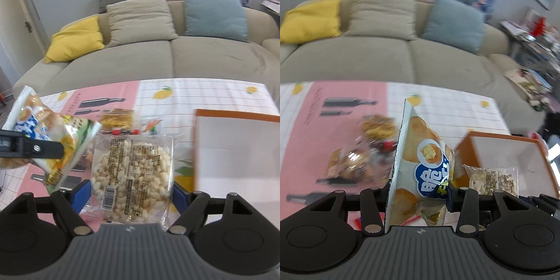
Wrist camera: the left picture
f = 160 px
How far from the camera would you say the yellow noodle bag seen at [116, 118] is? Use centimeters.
41.1
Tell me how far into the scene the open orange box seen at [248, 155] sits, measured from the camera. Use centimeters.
31.2
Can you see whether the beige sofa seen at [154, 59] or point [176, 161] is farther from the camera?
beige sofa seen at [154, 59]
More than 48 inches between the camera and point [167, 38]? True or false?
false
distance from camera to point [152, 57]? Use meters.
0.719
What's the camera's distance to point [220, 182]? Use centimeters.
29.2
